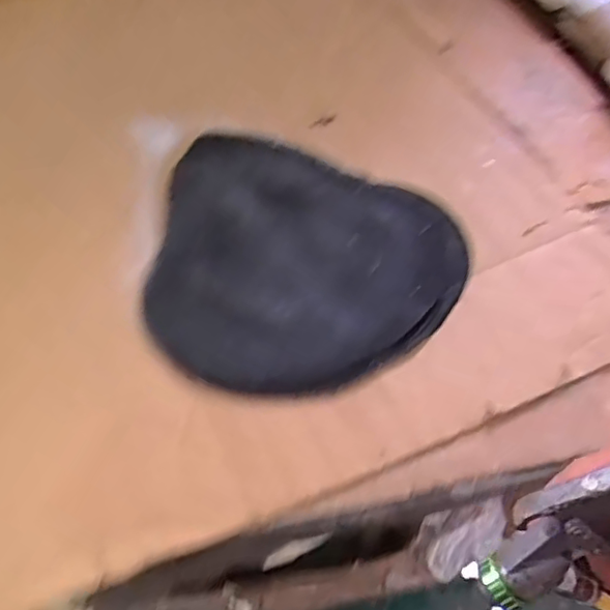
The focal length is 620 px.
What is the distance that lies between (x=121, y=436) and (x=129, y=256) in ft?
0.730

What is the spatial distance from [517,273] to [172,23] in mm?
628

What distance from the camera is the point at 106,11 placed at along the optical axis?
3.075 ft

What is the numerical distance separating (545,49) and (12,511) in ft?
3.037

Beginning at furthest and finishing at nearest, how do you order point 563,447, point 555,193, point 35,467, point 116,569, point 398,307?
point 555,193 > point 398,307 > point 563,447 > point 35,467 > point 116,569

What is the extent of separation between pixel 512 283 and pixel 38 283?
0.524 meters

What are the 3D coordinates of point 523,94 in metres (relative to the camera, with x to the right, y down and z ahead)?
(0.292, -0.282, 0.874)

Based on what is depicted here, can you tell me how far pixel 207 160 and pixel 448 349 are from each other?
1.197 feet

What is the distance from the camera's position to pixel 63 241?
0.719m

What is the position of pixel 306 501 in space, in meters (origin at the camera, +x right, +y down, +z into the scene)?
(0.001, 0.180, 0.565)

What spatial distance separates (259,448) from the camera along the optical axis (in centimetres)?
58.7

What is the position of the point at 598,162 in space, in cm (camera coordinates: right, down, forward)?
(37.1, -18.1, 82.8)

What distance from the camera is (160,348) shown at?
62.5 cm

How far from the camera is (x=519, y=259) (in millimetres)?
734

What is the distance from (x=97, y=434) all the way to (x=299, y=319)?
0.763ft

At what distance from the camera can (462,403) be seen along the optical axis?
630 millimetres

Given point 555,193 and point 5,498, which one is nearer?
point 5,498

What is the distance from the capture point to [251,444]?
58.9 centimetres

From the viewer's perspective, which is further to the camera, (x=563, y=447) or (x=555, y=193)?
(x=555, y=193)

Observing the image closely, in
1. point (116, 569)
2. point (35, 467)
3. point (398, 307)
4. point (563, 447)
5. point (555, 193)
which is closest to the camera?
point (116, 569)

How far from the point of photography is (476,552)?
107.1 cm

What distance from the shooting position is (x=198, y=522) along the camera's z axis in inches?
21.05

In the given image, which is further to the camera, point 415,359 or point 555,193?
point 555,193
